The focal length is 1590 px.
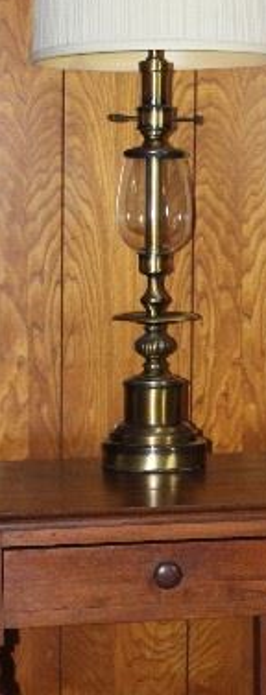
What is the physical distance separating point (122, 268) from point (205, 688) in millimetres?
640

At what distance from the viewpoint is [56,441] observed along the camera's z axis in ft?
7.43

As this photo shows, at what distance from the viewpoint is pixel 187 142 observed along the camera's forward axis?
2.26 meters

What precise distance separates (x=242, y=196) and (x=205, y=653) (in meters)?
0.68

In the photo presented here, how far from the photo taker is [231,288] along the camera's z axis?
2301 millimetres

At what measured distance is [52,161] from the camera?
222cm

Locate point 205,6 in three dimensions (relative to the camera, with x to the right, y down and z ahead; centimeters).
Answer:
(8, -39, 183)

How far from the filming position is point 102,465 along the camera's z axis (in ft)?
6.85

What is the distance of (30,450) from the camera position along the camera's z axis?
7.41 ft

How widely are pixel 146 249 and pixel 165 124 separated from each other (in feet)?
0.53

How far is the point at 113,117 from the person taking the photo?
79.4 inches

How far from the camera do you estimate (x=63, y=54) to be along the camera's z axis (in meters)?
1.88

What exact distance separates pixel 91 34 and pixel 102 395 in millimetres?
612

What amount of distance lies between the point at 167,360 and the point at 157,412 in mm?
244

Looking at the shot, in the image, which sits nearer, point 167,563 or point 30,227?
point 167,563

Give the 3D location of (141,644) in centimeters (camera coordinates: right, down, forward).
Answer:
(1, 44, 232)

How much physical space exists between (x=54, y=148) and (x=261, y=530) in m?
0.67

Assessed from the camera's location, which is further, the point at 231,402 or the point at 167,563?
the point at 231,402

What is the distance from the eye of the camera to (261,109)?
228 cm

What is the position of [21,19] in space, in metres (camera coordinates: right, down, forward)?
(-0.15, -0.45, 2.19)

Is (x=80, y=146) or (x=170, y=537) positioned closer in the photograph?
(x=170, y=537)
